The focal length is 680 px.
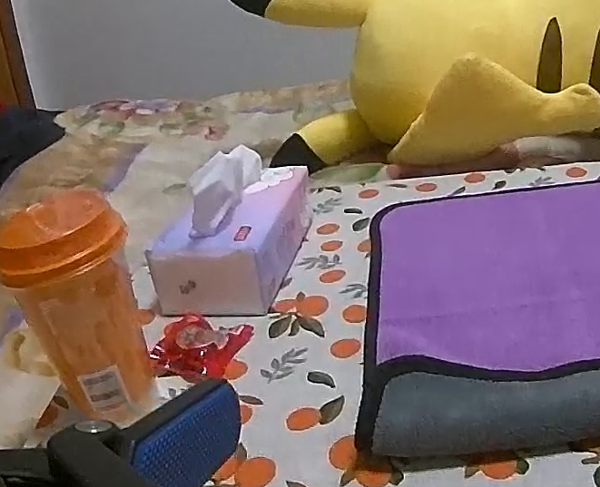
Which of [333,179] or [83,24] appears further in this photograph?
[83,24]

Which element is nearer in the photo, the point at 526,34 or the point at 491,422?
the point at 491,422

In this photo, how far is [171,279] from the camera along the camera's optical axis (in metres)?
0.51

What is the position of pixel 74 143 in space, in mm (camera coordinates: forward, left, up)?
(950, 336, 141)

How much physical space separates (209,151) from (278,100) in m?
0.20

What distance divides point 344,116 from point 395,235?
29.2 cm

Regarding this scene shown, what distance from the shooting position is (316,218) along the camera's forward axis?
64.3 cm

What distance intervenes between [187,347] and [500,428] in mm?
225

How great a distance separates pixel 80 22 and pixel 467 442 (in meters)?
1.89

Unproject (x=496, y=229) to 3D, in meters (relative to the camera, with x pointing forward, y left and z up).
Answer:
(0.546, -0.162, 0.011)

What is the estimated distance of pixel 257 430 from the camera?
390 mm

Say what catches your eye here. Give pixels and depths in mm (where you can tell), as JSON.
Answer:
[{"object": "red wrapper", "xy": [195, 348], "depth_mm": 457}, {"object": "towel", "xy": [573, 280], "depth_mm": 456}, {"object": "yellow plush", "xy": [509, 63]}, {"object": "tissue box", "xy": [231, 244], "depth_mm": 488}, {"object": "orange bottle", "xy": [77, 298], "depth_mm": 362}]

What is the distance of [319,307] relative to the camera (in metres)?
0.50

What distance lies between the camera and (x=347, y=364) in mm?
432

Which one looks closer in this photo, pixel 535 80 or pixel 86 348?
pixel 86 348

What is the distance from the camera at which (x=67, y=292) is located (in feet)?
1.17

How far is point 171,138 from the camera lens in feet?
3.19

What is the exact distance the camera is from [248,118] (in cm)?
102.1
